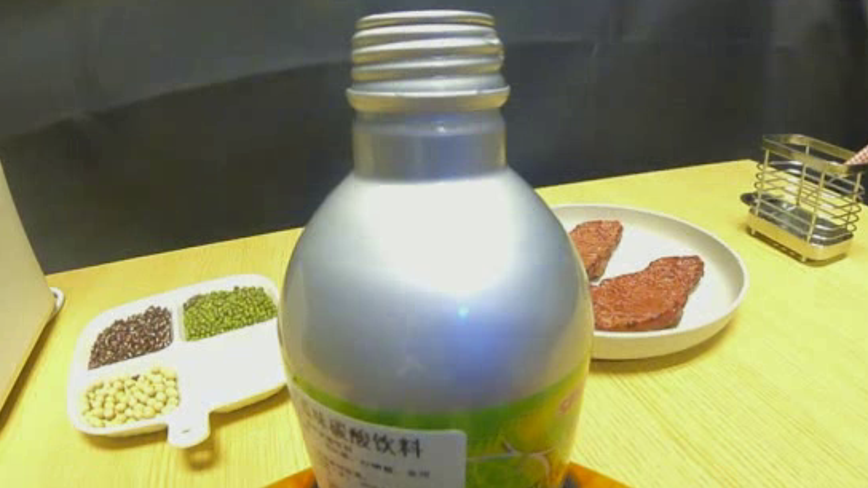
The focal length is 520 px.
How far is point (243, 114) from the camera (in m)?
0.484
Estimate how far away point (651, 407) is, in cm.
24.7
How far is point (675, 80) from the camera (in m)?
0.654
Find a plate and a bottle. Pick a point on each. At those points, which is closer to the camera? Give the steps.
Plate: at (661, 235), depth ≈ 40.7 cm
Bottle: at (434, 286), depth ≈ 8.0 cm
Depths: 8.0 < 40.7
Answer: bottle
